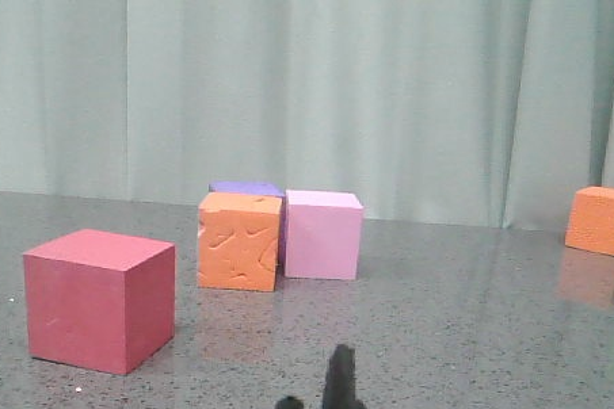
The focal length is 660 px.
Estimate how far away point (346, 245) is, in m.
0.544
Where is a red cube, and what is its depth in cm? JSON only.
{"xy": [99, 287], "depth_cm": 34.9}
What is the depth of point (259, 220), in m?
0.492
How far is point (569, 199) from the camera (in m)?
0.783
